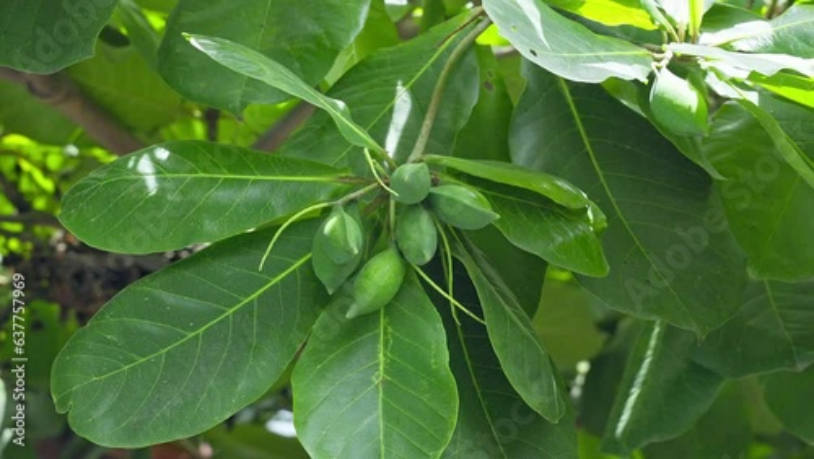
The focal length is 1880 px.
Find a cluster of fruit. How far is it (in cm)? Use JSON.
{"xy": [404, 236], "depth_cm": 112.5}
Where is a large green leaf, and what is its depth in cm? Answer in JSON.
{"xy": [188, 194], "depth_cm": 117.3}
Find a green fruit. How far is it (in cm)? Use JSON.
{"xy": [337, 248], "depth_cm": 110.7}
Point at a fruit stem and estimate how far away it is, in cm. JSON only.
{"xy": [443, 85], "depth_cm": 126.9}
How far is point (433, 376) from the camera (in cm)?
112.6
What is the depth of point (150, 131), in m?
1.657
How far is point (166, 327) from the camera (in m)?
1.188
